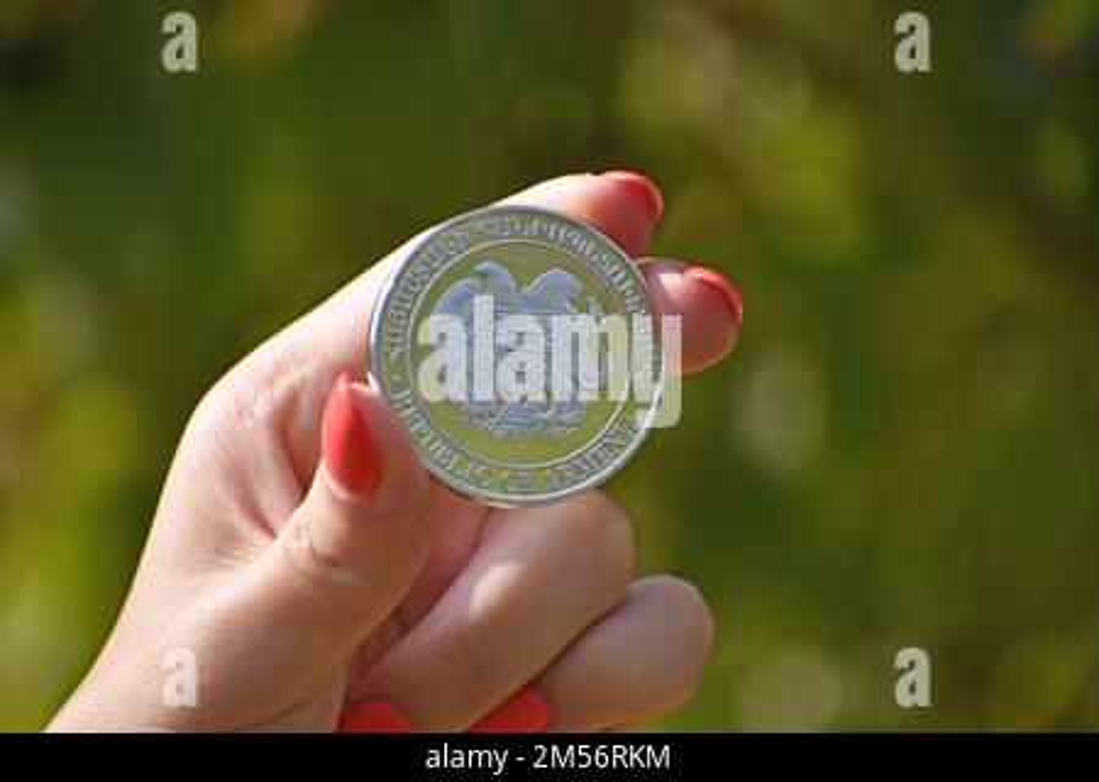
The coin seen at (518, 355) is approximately 39 millimeters in width.
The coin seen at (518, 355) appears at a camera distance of 385 millimeters.
